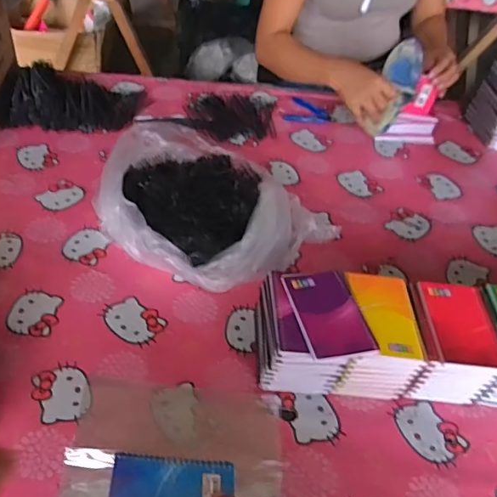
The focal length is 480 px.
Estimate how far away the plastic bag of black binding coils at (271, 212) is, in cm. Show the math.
Endpoints: (131, 125), (339, 237)
True size ~ 40.0 cm
Size in pixels = sqrt((339 - 131)**2 + (237 - 125)**2) = 236 px
Distance = focal length * true size / size in pixels = 480 * 40.0 / 236 = 81.4 cm
